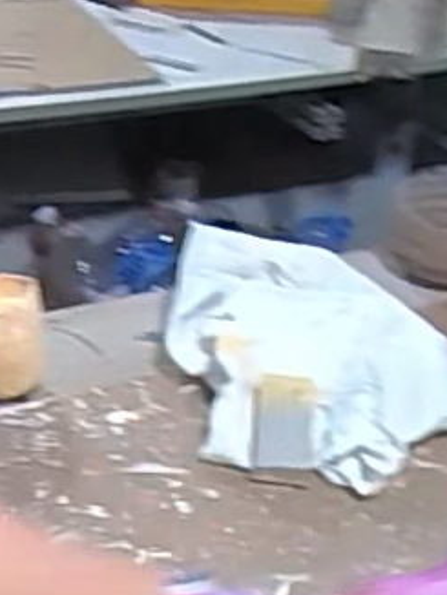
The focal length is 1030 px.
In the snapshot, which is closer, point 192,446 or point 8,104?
point 192,446

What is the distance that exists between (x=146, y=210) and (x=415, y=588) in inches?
62.35

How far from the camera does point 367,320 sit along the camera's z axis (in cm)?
70.1

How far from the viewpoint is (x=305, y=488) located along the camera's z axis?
2.065ft

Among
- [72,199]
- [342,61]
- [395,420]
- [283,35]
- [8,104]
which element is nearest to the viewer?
[395,420]

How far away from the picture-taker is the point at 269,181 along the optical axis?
6.603ft

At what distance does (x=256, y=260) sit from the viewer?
82.4 centimetres

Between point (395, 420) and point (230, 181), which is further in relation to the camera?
point (230, 181)

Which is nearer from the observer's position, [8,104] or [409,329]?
[409,329]

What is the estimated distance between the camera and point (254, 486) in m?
0.63

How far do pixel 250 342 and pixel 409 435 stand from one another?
12.1cm

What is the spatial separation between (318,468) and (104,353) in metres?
0.20

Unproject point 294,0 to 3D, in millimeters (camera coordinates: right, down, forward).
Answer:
(116, -491, 1726)

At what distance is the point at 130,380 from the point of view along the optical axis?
0.72m

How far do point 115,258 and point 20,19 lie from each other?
431 mm

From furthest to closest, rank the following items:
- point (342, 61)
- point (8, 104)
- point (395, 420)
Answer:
point (342, 61)
point (8, 104)
point (395, 420)

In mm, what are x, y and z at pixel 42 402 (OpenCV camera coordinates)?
(-121, 70, 682)

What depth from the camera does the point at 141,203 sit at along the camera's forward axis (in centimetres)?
188.0

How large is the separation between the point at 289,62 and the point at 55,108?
0.37 m

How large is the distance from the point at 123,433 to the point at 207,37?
1.12m

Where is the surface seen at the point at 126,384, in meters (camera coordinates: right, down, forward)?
(-0.068, 0.060, 0.712)

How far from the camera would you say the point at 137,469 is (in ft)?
2.08

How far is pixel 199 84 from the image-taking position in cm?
144.3
